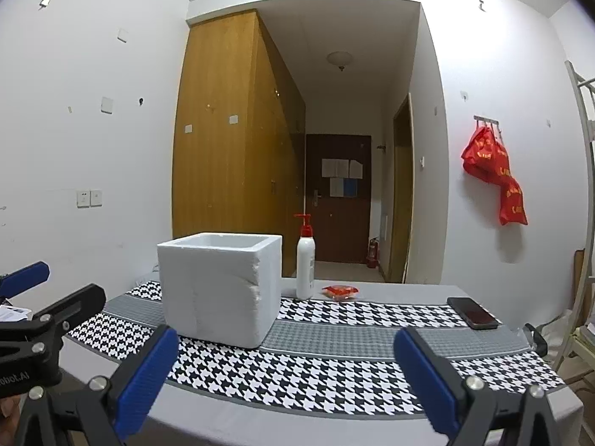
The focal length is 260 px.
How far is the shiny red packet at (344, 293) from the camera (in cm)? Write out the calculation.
True size ~ 8.7 cm
Edges: (322, 293), (357, 293)
Size in pixels = 357 - 322 = 35 px
Distance from the camera = focal length * true size / size in pixels = 260 * 8.7 / 35 = 64.6 cm
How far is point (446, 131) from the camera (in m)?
1.22
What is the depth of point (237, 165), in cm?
162.3
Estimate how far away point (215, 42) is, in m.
1.47
